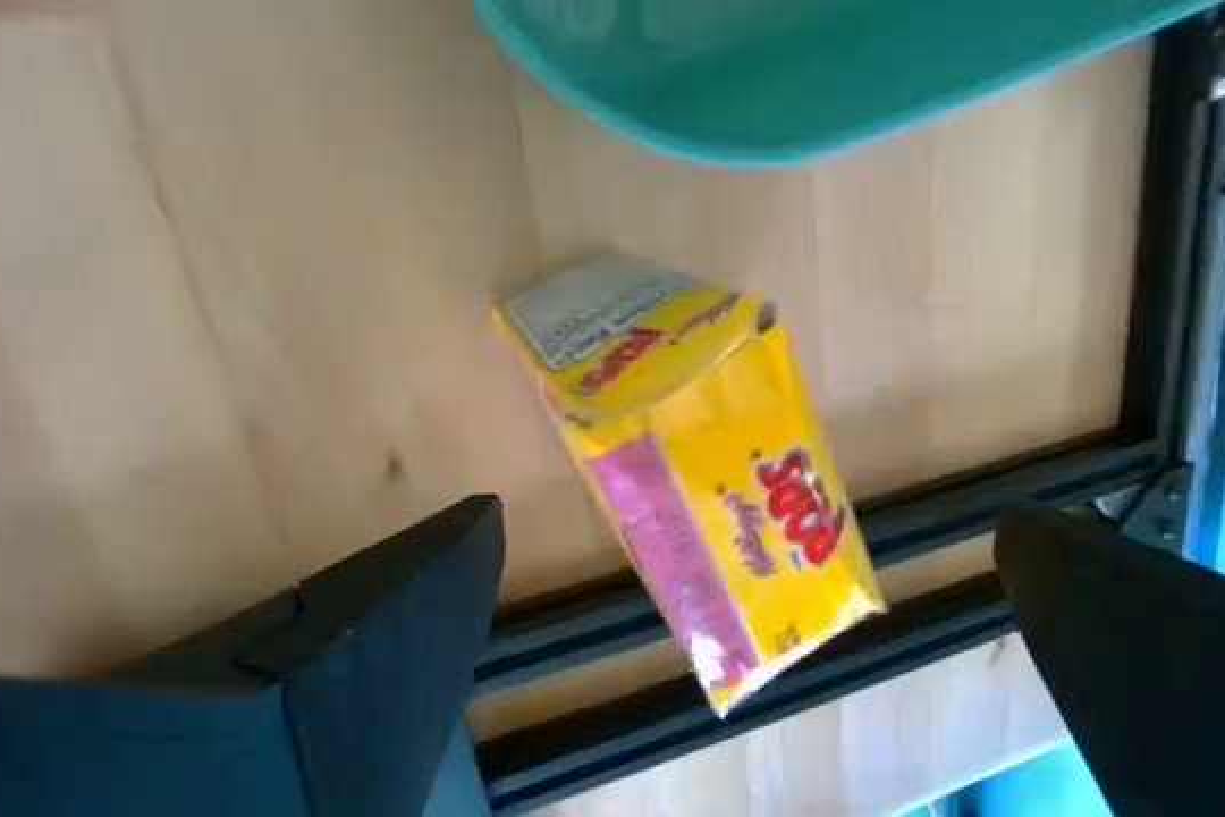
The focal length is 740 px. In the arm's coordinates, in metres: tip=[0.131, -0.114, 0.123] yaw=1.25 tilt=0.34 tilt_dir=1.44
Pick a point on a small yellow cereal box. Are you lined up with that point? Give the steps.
Small yellow cereal box: pixel (654, 350)
Where the gripper would land: (710, 477)
Gap right in the image ≈ -0.005 m
Gap up in the image ≈ 0.019 m
Image right, in the arm's axes = (cos(yaw), sin(yaw)) = (cos(1.25), sin(1.25)) = (0.315, 0.949)
Image up, in the arm's axes = (-sin(yaw), cos(yaw)) = (-0.949, 0.315)
Move = gap right · image right + gap up · image up = -0.005 · (0.315, 0.949) + 0.019 · (-0.949, 0.315) = (-0.020, 0.001) m
Goal = tip + move = (0.131, -0.114) + (-0.020, 0.001) = (0.111, -0.113) m
Length of the move = √((-0.020)² + 0.001²) = 0.02002 m
Lined up (within 0.02 m)? 0.02002 ≥ 0.02, so no
